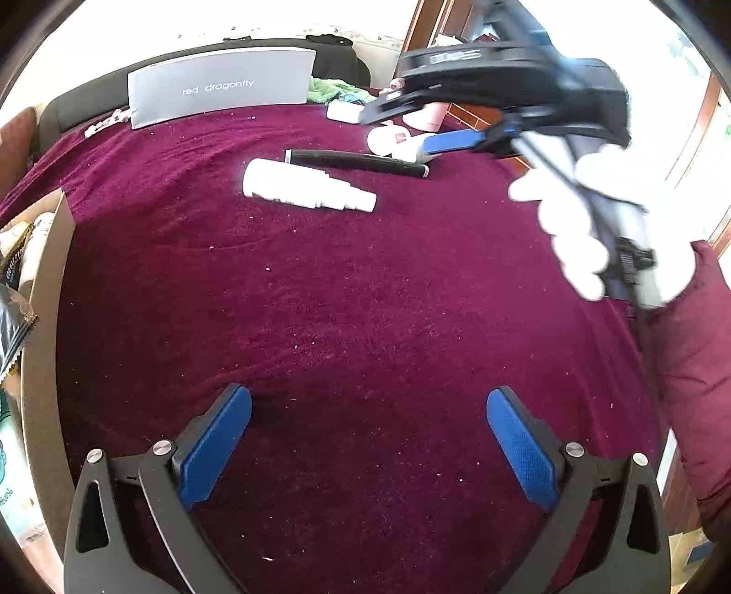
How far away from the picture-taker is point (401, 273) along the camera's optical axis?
0.576 ft

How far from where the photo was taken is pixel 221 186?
18.9 cm

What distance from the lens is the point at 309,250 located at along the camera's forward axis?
16.9cm

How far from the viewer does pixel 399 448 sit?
11.2cm

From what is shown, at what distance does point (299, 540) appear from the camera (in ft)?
0.258

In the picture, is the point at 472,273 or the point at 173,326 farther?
the point at 472,273

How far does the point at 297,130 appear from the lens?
0.282 meters

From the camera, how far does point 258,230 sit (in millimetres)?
169

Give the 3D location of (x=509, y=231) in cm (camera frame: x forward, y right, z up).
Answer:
(25.1, 14.5, 7.8)

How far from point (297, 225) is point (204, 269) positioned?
0.226 feet

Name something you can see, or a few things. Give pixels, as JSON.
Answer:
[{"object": "cardboard box", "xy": [44, 329]}]

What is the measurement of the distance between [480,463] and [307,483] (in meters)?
0.082

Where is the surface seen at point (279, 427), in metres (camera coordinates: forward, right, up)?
(0.106, -0.037, -0.050)

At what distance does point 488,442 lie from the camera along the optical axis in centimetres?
12.1

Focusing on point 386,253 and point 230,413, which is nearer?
point 230,413

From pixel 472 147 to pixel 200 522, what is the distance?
0.300 meters

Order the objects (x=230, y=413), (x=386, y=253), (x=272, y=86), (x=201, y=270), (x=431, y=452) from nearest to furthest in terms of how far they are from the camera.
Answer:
(x=230, y=413) → (x=431, y=452) → (x=201, y=270) → (x=386, y=253) → (x=272, y=86)

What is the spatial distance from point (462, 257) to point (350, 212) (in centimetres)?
9.1
